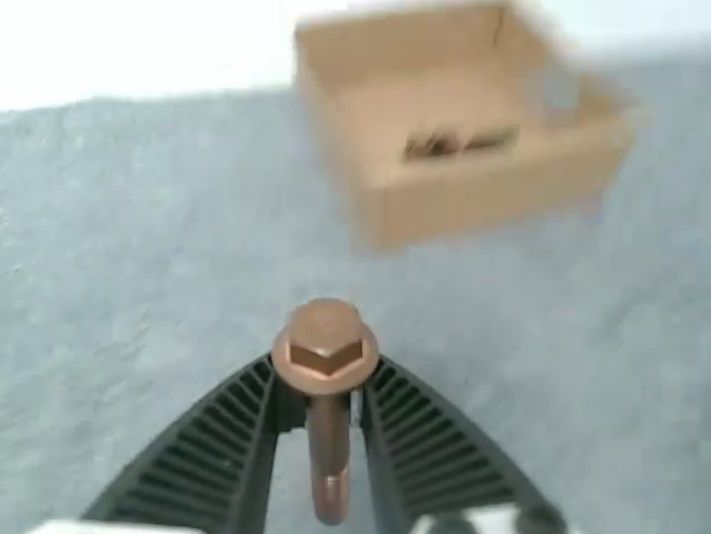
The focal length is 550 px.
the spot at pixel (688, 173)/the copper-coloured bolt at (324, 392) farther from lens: The spot at pixel (688, 173).
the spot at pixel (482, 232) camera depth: 15.8 inches.
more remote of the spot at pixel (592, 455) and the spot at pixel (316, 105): The spot at pixel (316, 105).
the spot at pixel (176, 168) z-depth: 16.8 inches.
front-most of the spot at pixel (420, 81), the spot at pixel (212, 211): The spot at pixel (212, 211).
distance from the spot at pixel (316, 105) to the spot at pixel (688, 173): 11.8 inches.
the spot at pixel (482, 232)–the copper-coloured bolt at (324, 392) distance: 12.1 inches.
